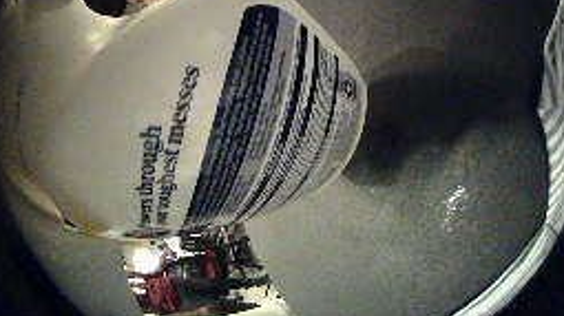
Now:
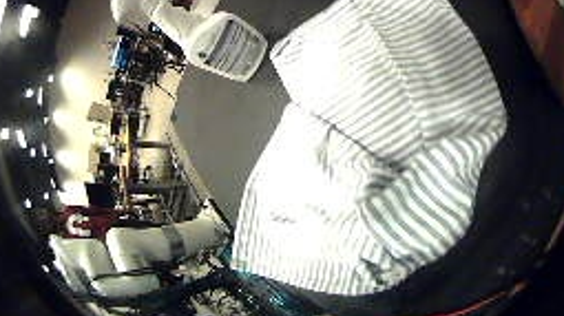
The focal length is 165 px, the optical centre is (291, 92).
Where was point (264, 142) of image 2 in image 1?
out of view
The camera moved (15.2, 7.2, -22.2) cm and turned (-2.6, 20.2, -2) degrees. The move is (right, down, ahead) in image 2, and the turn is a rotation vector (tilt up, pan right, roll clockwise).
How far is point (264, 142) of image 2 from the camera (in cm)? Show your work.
Match in image 1: out of view, so can't triangulate
Estimated depth ≈ 28.3 cm
